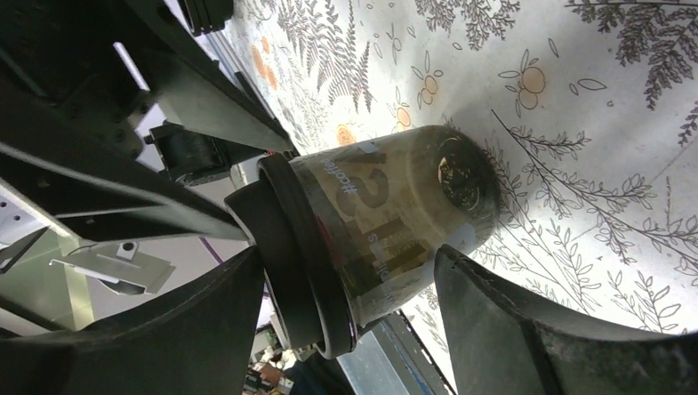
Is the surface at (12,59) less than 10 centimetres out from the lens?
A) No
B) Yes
A

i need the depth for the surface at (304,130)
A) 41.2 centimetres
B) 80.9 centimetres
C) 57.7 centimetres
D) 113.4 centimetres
A

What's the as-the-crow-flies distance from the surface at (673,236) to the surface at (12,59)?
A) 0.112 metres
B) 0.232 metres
B

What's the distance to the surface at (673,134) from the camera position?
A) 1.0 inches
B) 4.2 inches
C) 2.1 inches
B

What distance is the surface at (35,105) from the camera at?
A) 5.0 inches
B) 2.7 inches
A

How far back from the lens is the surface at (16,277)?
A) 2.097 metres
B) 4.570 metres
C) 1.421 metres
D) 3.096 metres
D

